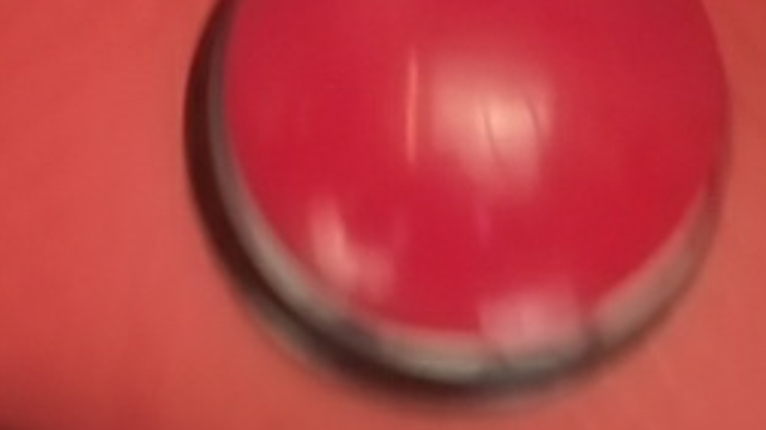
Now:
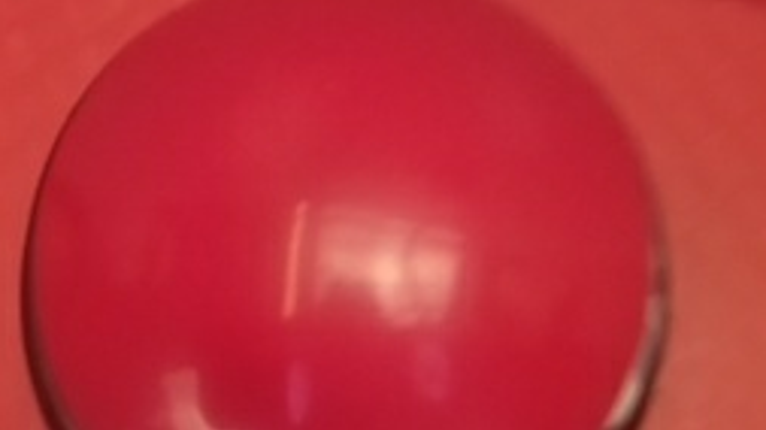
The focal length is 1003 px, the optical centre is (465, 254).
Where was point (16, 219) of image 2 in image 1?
[162, 88]
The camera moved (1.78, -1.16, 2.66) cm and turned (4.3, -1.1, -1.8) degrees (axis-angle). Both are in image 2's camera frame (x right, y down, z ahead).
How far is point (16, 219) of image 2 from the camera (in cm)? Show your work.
Same point in image 1: (162, 88)
Lens distortion: small
With the camera's turn undone = (162, 88) rotated by (-4.3, 1.1, 1.8) degrees = (190, 156)
Disparity in x = 190 − 16 = 174 px
Pixels from centre = 190 − 465 = -275 px
Depth = (focal length × move right − pixels from centre × move ahead) ÷ disparity = (1003 × 1.78 − (-275) × 2.66) ÷ 174 = (1785.34 − (-731.5)) ÷ 174 = 2516.84 ÷ 174 = 14.5 cm
